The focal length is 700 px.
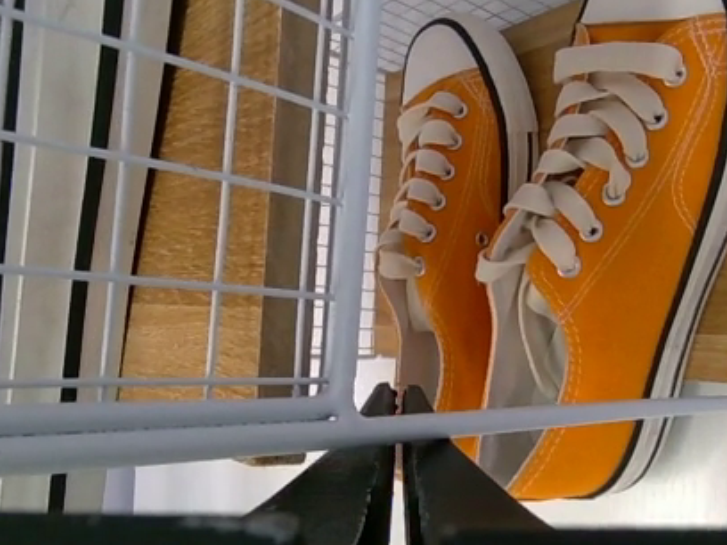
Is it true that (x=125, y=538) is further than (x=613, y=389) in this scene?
No

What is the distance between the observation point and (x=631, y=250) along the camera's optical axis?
278mm

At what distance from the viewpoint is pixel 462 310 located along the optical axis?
0.351 meters

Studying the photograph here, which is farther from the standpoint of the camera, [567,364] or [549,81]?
[549,81]

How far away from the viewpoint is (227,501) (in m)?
0.651

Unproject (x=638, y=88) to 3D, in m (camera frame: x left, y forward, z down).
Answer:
(-0.114, 0.286, -0.076)

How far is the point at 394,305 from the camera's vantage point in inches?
14.12

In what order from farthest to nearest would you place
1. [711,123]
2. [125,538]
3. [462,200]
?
1. [462,200]
2. [711,123]
3. [125,538]

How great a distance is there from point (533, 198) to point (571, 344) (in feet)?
0.205

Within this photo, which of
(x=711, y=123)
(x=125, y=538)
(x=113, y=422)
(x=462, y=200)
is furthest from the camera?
(x=462, y=200)

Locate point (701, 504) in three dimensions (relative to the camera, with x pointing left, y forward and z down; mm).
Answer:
(-148, 289, 102)

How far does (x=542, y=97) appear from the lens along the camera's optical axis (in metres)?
0.386

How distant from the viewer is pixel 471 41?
0.386 m

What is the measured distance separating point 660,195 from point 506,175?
0.347 ft

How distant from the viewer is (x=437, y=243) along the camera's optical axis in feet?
1.177

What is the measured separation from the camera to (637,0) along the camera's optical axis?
300mm

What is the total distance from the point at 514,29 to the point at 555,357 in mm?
210

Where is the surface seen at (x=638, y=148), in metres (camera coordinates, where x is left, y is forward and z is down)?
(-0.112, 0.280, -0.050)

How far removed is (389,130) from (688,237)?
0.244 m

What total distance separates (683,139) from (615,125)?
0.028m

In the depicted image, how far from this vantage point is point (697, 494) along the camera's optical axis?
0.955ft

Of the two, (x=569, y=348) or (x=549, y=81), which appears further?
(x=549, y=81)

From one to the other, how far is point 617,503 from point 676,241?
13.3 centimetres
